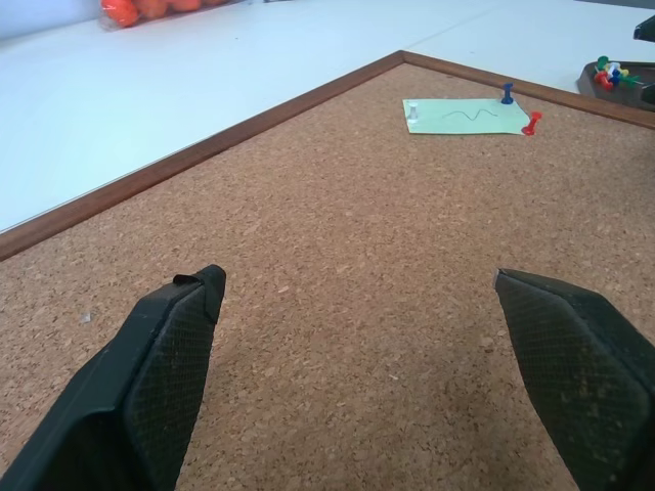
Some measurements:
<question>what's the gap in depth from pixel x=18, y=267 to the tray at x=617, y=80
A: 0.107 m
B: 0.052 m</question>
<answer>A</answer>
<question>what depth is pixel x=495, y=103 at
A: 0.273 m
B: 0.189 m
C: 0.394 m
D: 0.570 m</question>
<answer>A</answer>
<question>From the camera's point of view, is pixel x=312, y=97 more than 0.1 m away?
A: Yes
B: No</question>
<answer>A</answer>
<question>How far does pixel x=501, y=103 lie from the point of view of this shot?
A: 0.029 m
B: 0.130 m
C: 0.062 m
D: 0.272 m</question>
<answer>D</answer>
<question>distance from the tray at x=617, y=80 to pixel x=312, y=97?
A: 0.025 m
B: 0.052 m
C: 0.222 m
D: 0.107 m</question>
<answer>C</answer>
